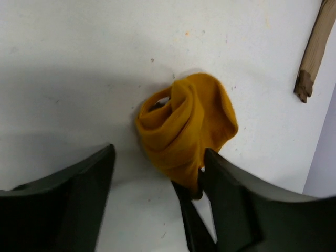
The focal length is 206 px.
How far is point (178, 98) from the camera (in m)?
0.146
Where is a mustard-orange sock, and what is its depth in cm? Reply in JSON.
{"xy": [184, 123], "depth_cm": 13.8}
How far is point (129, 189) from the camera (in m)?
0.176
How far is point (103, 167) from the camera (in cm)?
12.0
